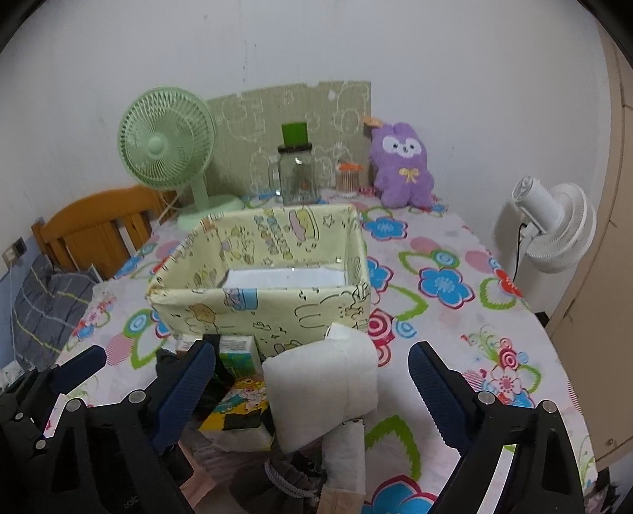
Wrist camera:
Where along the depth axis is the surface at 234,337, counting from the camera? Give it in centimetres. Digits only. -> 20.2
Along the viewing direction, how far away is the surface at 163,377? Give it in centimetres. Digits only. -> 7.1
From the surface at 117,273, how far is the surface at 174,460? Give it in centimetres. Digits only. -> 50.2
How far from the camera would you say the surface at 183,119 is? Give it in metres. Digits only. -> 0.361
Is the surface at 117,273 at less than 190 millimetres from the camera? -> no
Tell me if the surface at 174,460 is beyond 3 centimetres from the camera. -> yes
